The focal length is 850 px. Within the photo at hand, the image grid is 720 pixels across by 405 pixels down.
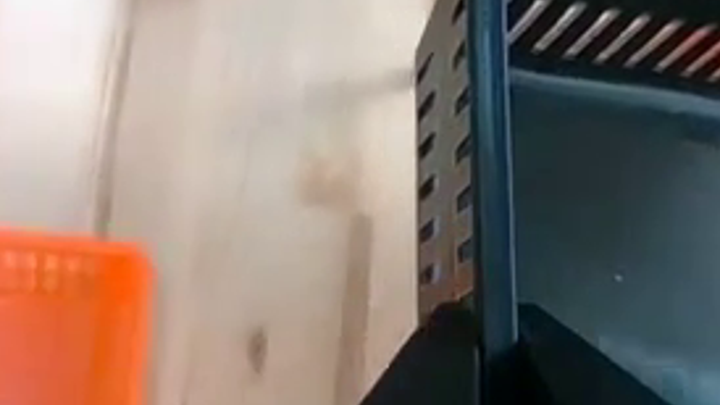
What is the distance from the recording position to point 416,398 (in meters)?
0.078

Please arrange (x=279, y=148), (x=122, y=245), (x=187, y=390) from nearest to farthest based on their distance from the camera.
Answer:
(x=122, y=245)
(x=187, y=390)
(x=279, y=148)

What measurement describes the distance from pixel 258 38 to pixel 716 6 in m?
0.284

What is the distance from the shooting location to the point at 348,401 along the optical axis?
1.244 feet

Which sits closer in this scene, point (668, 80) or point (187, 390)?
point (668, 80)

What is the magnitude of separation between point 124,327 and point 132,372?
0.021 metres

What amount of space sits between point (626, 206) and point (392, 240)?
0.780ft

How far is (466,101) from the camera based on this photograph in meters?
0.110

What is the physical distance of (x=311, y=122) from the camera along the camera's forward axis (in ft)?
1.347

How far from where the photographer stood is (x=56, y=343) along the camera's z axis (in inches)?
13.70

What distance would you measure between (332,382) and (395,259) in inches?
2.55

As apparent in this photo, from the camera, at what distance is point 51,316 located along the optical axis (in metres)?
0.349

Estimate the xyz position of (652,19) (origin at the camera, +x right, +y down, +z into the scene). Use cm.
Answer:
(5.6, -3.5, 16.1)

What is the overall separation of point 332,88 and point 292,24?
0.036 meters

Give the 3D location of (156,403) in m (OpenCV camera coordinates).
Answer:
(-0.082, 0.082, 0.355)

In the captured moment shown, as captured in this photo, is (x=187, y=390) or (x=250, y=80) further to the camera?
(x=250, y=80)

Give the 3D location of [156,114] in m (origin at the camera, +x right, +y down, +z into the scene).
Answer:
(-0.089, -0.039, 0.388)

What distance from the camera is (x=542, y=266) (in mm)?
163

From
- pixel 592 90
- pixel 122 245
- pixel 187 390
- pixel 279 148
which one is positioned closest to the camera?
pixel 592 90

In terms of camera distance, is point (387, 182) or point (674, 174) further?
point (387, 182)

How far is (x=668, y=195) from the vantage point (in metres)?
0.176

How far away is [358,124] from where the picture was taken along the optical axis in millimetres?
418
